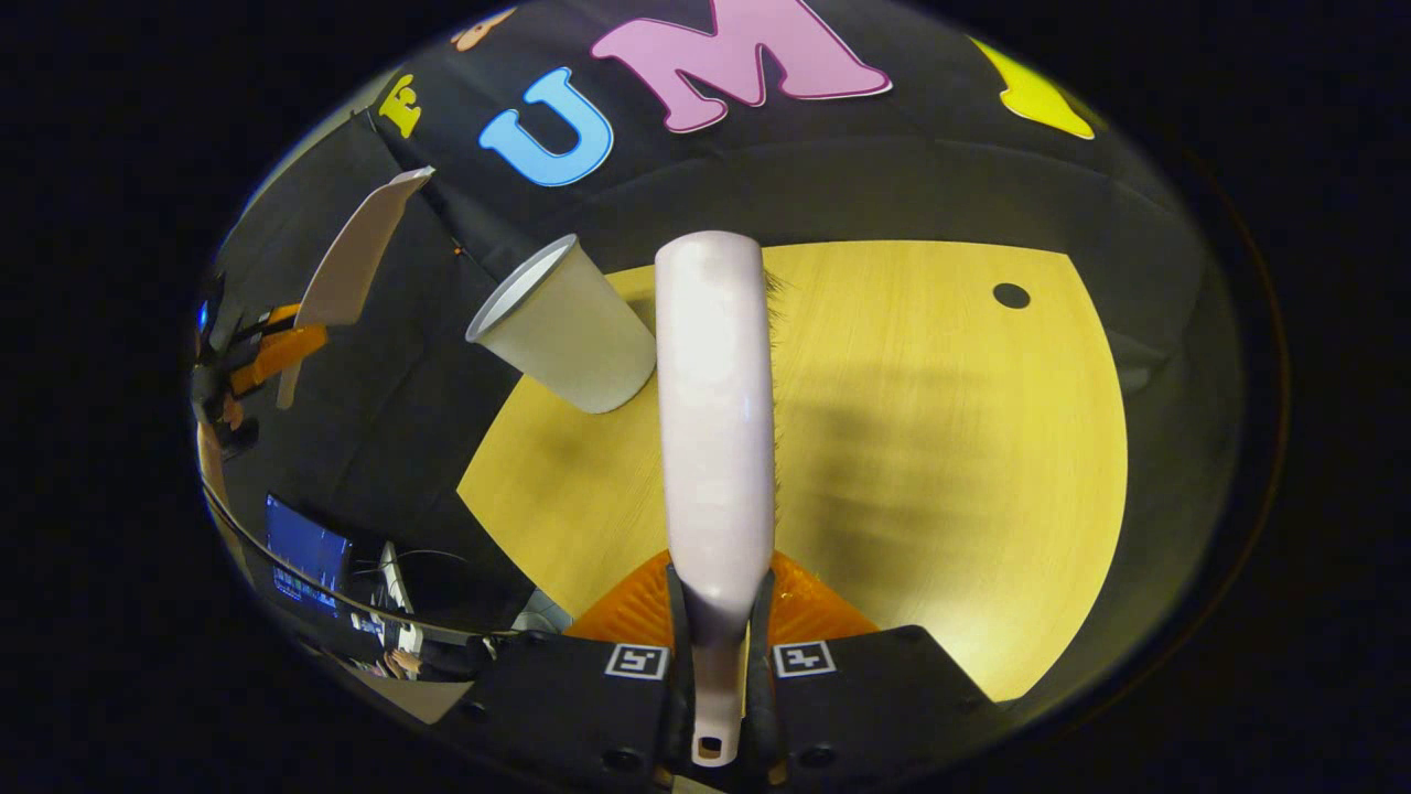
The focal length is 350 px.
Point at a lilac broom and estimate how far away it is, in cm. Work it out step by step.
Location: (717, 408)
Opposite edges: (665, 501), (774, 497)
Size in the image = sqrt((774 - 665)**2 + (501 - 497)**2) = 109 px
Physical size ~ 3.4 cm
Depth = focal length * physical size / size in the image = 350 * 3.4 / 109 = 10.9 cm
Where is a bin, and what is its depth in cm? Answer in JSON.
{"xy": [562, 325], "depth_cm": 42.5}
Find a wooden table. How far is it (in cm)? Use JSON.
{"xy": [948, 441], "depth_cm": 28.8}
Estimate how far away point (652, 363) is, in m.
0.556
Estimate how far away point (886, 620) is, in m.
0.226
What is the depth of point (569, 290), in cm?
40.8
